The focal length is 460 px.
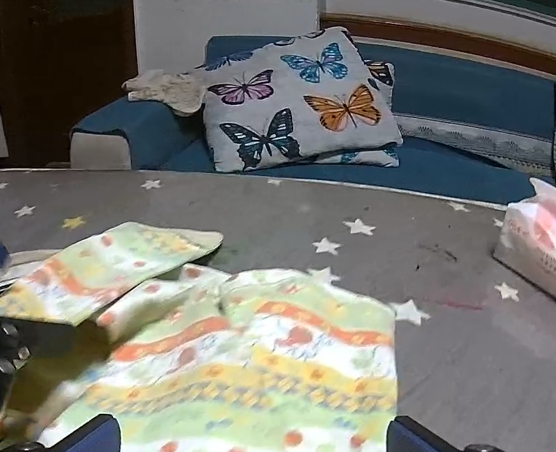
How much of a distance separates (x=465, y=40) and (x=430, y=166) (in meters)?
0.83

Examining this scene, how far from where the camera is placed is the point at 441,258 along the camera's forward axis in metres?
0.39

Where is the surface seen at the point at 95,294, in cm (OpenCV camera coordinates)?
(-11.4, 4.0, 27.1)

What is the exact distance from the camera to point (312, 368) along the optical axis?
25.2 centimetres

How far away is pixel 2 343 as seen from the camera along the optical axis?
14.4 cm

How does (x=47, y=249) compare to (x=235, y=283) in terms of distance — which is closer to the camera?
(x=235, y=283)

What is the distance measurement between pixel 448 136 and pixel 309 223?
142.2cm

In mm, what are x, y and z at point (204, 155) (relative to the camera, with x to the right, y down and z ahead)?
(-233, -230, 1475)

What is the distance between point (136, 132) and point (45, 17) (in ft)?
4.71

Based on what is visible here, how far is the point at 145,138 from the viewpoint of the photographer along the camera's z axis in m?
1.27

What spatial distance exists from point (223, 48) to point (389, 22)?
770 mm

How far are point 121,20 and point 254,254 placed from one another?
74.63 inches

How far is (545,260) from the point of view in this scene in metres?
0.34

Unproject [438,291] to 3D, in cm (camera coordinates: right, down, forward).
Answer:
(12.5, 4.8, 34.4)

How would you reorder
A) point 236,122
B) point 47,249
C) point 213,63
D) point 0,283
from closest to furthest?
point 0,283
point 47,249
point 236,122
point 213,63

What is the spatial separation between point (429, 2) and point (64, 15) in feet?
5.91

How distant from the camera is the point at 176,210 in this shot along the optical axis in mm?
455

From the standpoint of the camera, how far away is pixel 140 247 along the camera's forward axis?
33.1 centimetres

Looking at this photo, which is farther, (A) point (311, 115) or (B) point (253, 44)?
(B) point (253, 44)

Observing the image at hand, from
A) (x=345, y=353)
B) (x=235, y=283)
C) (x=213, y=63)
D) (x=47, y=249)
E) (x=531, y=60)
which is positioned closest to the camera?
(x=345, y=353)

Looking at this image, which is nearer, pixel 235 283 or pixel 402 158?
pixel 235 283

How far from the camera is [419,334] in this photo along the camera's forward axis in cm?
29.9

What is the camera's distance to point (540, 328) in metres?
0.31
